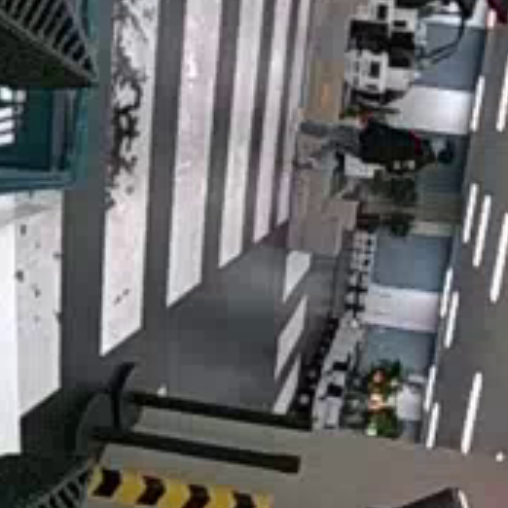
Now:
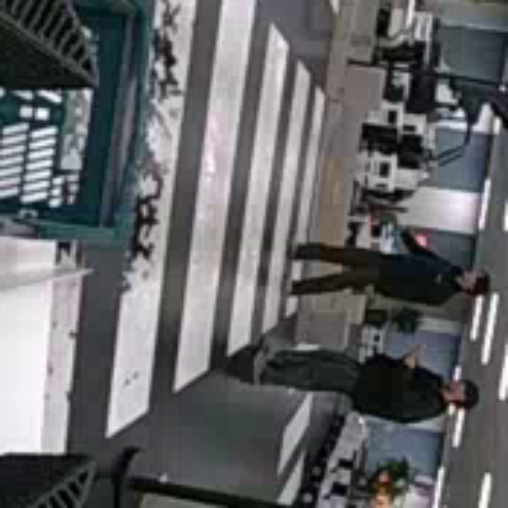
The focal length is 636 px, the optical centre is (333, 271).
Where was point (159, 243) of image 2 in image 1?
[141, 156]
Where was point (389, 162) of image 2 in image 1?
[379, 61]
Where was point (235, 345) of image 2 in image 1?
[226, 258]
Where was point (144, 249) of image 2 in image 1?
[126, 163]
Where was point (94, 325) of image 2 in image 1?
[81, 242]
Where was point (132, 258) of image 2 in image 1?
[115, 172]
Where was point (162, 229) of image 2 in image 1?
[144, 141]
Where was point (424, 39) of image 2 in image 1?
out of view
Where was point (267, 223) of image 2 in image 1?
[254, 130]
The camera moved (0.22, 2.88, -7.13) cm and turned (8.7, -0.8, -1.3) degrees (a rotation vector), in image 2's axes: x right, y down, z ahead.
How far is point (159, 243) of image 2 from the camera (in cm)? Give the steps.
Match in image 1: (141, 156)
Lens distortion: small
Corrected for the turn = (141, 156) rotated by (-8.7, 0.8, 1.3) degrees = (155, 250)
Shift in y = 250 - 243 = 7 px, too small to triangulate
Depth ~ 288.9 cm
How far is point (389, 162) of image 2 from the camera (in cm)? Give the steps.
Match in image 1: (379, 61)
Lens distortion: small
Corrected for the turn = (379, 61) rotated by (-8.7, 0.8, 1.3) degrees = (390, 165)
Shift in y = 165 - 162 = 3 px, too small to triangulate
Depth ~ 939.9 cm
